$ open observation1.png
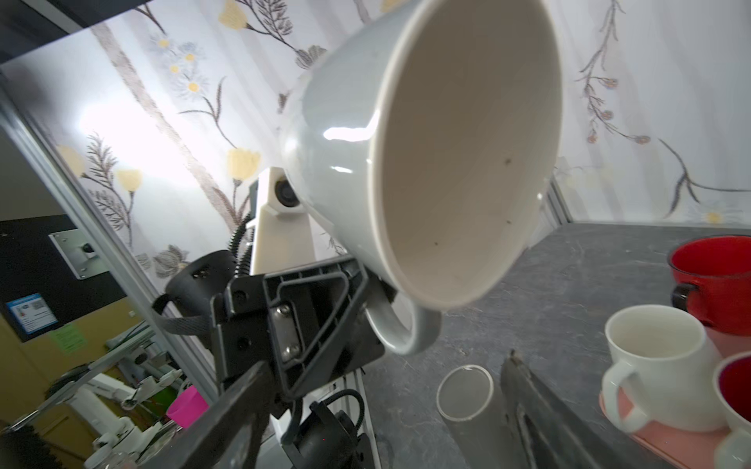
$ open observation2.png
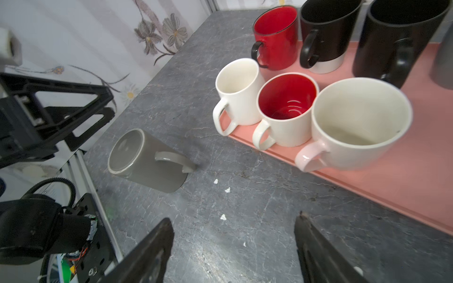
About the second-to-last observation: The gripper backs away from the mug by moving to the left.
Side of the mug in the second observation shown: left.
